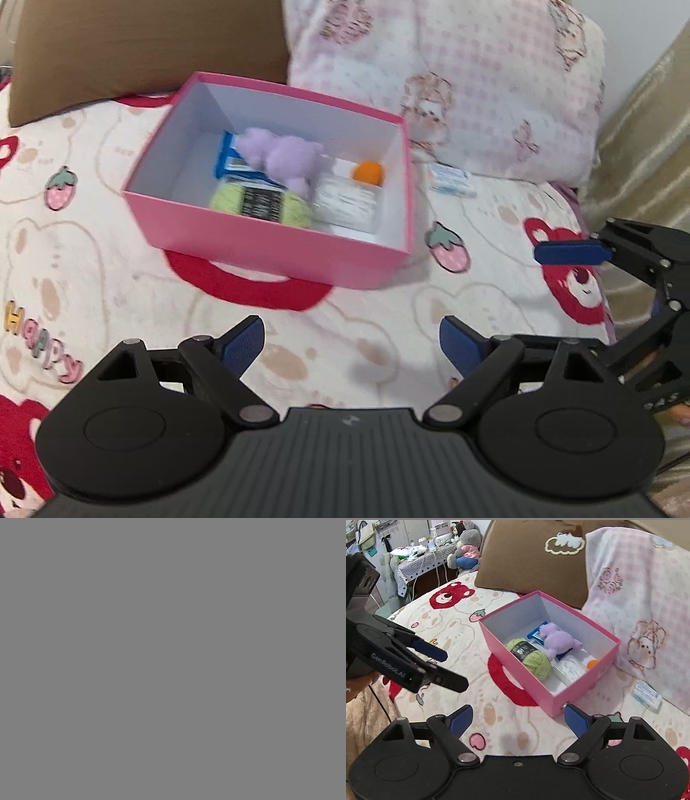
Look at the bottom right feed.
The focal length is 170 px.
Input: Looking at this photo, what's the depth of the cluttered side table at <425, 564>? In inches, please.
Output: 42.0 in from the camera.
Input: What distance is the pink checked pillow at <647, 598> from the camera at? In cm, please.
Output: Approximately 30.8 cm.
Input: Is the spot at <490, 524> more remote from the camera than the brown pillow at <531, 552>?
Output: Yes
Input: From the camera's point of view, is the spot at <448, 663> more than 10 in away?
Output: Yes
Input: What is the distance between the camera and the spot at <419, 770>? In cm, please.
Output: About 4.3 cm from the camera.
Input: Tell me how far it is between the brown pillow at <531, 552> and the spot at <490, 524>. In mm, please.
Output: About 533 mm.
